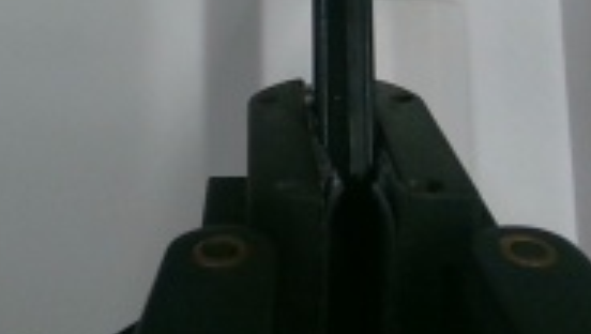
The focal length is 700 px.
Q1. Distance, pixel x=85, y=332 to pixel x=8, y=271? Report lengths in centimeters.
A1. 1.8 centimeters

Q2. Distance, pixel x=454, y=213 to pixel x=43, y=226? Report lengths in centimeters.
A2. 8.1 centimeters

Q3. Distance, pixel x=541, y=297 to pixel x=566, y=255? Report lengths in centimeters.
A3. 0.8 centimeters

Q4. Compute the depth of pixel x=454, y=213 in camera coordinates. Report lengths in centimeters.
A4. 7.9 centimeters

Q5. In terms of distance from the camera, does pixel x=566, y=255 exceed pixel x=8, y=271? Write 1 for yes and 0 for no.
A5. 0

